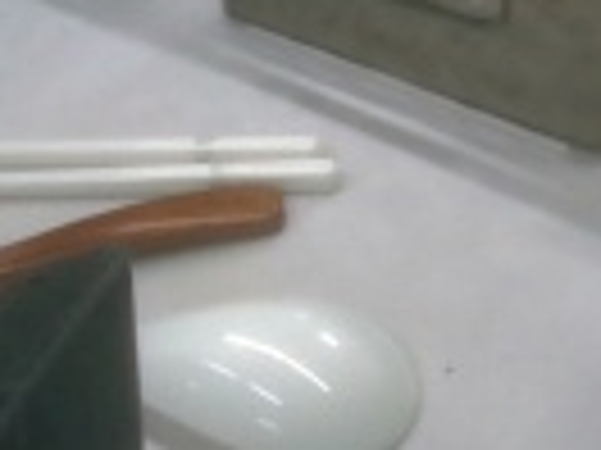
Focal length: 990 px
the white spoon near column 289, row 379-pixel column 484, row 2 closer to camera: white spoon near column 289, row 379
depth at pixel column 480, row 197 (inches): 10.2
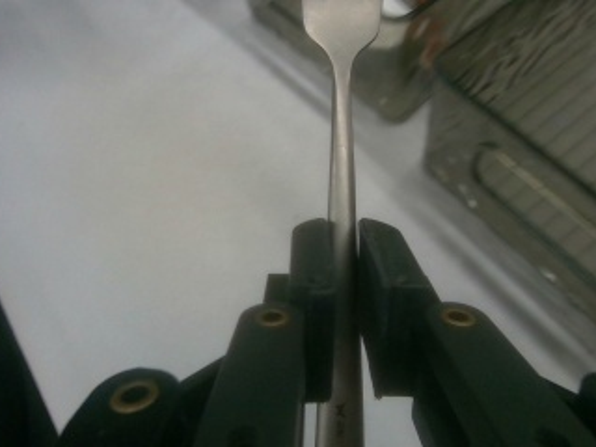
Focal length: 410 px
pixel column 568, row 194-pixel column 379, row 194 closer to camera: pixel column 568, row 194
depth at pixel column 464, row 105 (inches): 6.1
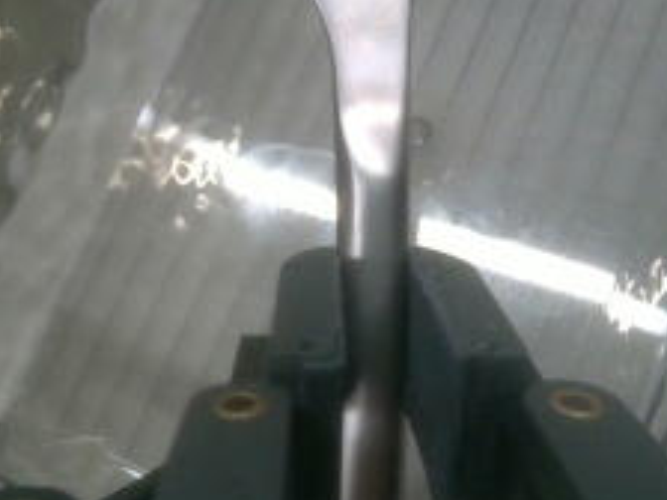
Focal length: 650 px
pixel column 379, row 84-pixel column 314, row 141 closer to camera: pixel column 379, row 84
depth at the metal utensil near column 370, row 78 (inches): 3.9
